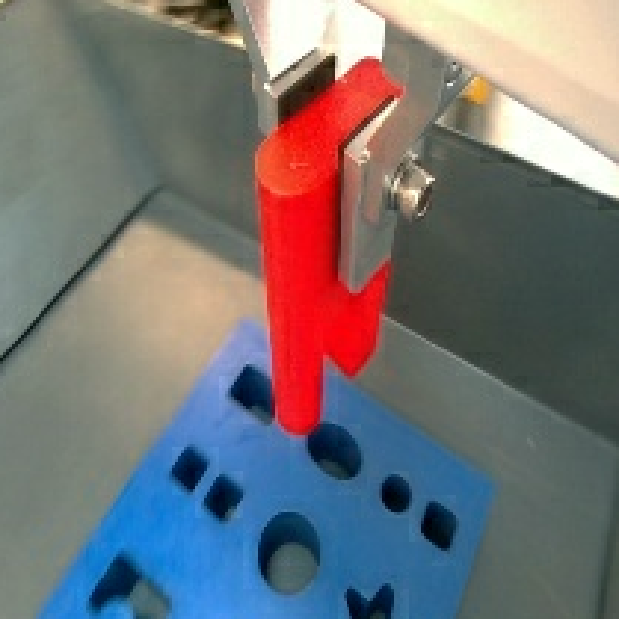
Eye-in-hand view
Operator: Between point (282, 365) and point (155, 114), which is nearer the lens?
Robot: point (282, 365)
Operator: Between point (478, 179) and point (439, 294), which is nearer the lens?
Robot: point (478, 179)
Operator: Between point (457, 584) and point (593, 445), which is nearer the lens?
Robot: point (457, 584)
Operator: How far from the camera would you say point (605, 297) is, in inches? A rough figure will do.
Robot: 14
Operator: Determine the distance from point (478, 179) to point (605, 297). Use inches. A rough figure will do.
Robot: 5
